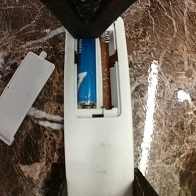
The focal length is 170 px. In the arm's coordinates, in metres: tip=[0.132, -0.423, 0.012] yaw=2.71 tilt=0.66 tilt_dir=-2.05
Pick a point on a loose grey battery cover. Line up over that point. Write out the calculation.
Loose grey battery cover: pixel (19, 96)
Where the gripper would land: (100, 176)
Offset right in the image ~ -0.053 m
Offset up in the image ~ 0.050 m
Image right, in the arm's axes = (cos(yaw), sin(yaw)) = (cos(2.71), sin(2.71)) = (-0.908, 0.418)
Image up, in the arm's axes = (-sin(yaw), cos(yaw)) = (-0.418, -0.908)
Move = offset right * image right + offset up * image up = -0.053 * (-0.908, 0.418) + 0.050 * (-0.418, -0.908) = (0.027, -0.068) m
Target = tip + move = (0.132, -0.423) + (0.027, -0.068) = (0.159, -0.491) m
Distance to move = sqrt(0.027**2 + (-0.068)**2) = 0.073 m
Lined up before the move (within 0.02 m)? 0.073 >= 0.02, so no
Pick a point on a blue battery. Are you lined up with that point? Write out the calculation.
Blue battery: pixel (87, 73)
Where the gripper would land: (100, 176)
Offset right in the image ~ -0.006 m
Offset up in the image ~ 0.059 m
Image right, in the arm's axes = (cos(yaw), sin(yaw)) = (cos(2.71), sin(2.71)) = (-0.908, 0.418)
Image up, in the arm's axes = (-sin(yaw), cos(yaw)) = (-0.418, -0.908)
Move = offset right * image right + offset up * image up = -0.006 * (-0.908, 0.418) + 0.059 * (-0.418, -0.908) = (-0.019, -0.056) m
Target = tip + move = (0.132, -0.423) + (-0.019, -0.056) = (0.113, -0.479) m
Distance to move = sqrt((-0.019)**2 + (-0.056)**2) = 0.059 m
Lined up (within 0.02 m)? 0.059 >= 0.02, so no
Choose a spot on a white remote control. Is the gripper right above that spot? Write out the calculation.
White remote control: pixel (99, 155)
Where the gripper would land: (100, 176)
Offset right in the image ~ -0.001 m
Offset up in the image ~ 0.016 m
Image right, in the arm's axes = (cos(yaw), sin(yaw)) = (cos(2.71), sin(2.71)) = (-0.908, 0.418)
Image up, in the arm's axes = (-sin(yaw), cos(yaw)) = (-0.418, -0.908)
Move = offset right * image right + offset up * image up = -0.001 * (-0.908, 0.418) + 0.016 * (-0.418, -0.908) = (-0.006, -0.015) m
Target = tip + move = (0.132, -0.423) + (-0.006, -0.015) = (0.126, -0.438) m
Distance to move = sqrt((-0.006)**2 + (-0.015)**2) = 0.016 m
Lined up (within 0.02 m)? 0.016 < 0.02, so yes
